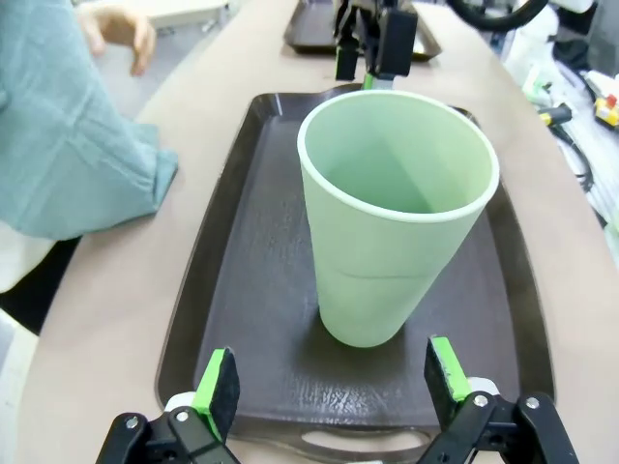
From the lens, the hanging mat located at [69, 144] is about 239 mm away.
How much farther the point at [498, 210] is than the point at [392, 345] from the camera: 65 mm.
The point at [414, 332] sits 257 mm from the camera.
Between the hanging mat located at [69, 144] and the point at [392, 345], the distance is 306 mm.
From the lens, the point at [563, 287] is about 280 mm away.
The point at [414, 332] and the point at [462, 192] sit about 130 mm from each other.
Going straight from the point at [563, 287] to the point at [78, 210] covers 472 mm.
